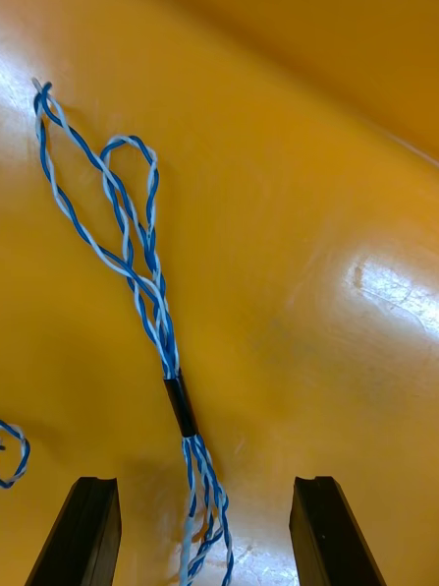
Query: How far is the surface at 29,485 from the surface at 364,242? Round it.
Result: About 12 centimetres apart.
Query: Looking at this photo, what's the depth of the surface at 364,242? Round it.
Result: That's 11 centimetres.
Query: Tell me which of the surface at 4,89 and the surface at 237,393 is more distant from the lens.
Result: It would be the surface at 237,393.
Query: For my depth test, please say which of the surface at 349,293 and the surface at 96,28 is the farther object.
Result: My answer is the surface at 349,293.
Query: How far is the surface at 29,485 from where the picture was taken? Round it.
Result: It's 11 centimetres away.
